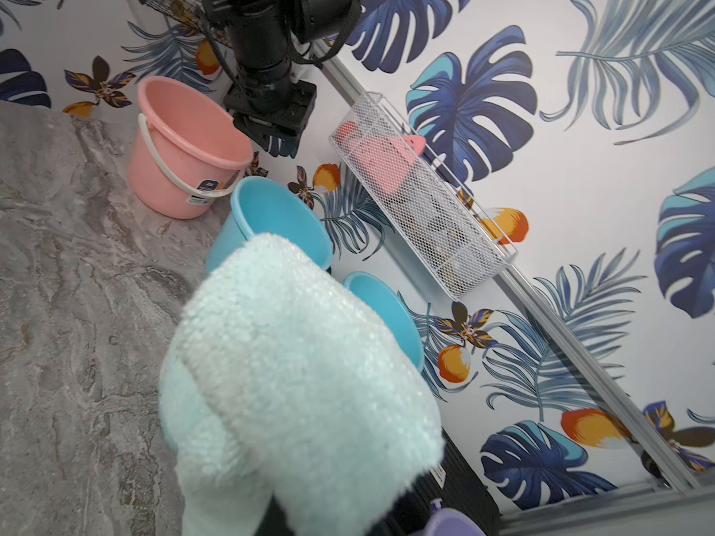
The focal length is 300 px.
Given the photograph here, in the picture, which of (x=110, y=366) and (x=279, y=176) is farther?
(x=279, y=176)

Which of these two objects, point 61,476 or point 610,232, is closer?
point 61,476

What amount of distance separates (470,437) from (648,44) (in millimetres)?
717

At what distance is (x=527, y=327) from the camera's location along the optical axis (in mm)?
621

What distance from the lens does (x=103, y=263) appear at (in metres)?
0.448

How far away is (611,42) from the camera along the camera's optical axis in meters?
0.492

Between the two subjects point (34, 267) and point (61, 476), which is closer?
point (61, 476)

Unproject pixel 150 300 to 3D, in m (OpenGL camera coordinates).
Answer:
(-0.351, -0.051, -0.472)

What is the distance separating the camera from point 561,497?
65.2 centimetres

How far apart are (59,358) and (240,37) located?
41.7 centimetres

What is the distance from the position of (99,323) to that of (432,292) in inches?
24.31

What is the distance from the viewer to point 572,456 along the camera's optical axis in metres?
0.629

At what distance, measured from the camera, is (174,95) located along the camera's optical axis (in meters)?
0.549

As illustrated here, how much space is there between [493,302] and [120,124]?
36.00 inches

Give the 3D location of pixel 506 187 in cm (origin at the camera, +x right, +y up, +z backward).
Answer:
(27.5, 14.0, -59.1)

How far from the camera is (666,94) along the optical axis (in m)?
0.478

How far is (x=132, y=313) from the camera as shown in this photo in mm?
439
